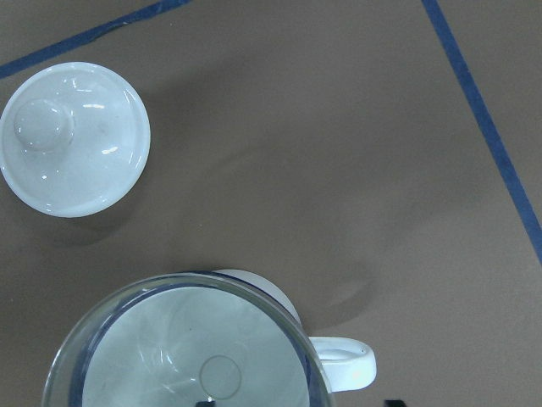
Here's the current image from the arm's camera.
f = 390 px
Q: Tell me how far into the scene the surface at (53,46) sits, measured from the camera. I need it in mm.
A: 289
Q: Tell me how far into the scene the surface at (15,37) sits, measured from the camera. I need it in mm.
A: 292
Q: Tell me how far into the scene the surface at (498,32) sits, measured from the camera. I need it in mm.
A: 270
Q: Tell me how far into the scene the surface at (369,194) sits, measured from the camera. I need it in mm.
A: 265
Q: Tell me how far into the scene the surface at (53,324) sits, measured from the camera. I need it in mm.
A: 271
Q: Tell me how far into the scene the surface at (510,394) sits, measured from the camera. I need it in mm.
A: 248
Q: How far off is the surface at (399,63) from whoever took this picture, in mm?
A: 272
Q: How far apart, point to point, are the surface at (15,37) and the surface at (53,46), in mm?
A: 32
